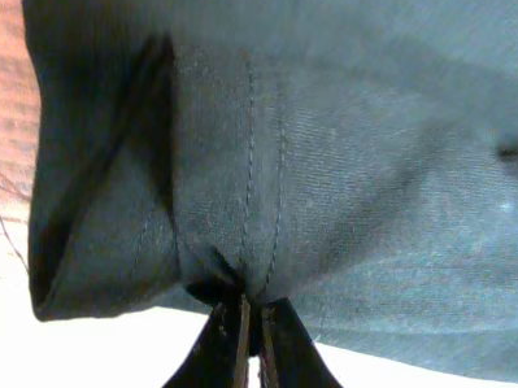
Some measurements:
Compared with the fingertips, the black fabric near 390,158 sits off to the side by 3 centimeters to the right.
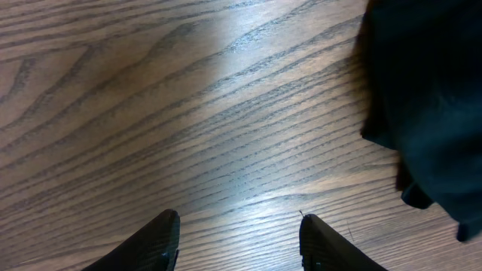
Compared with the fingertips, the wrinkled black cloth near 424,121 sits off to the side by 11 centimeters to the right.
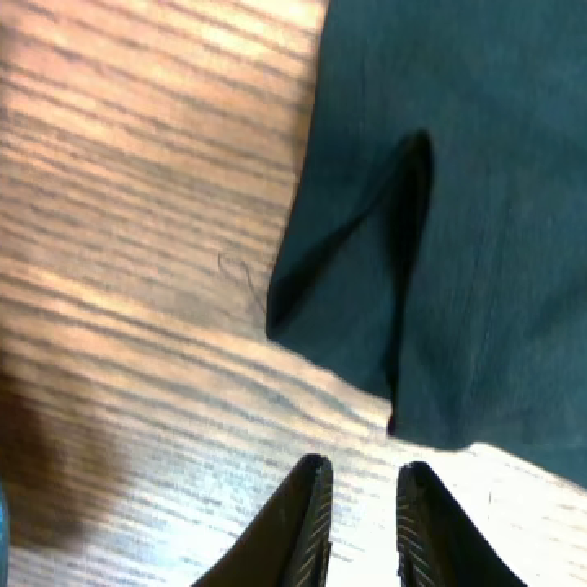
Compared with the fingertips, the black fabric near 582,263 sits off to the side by 6 centimeters to the right.
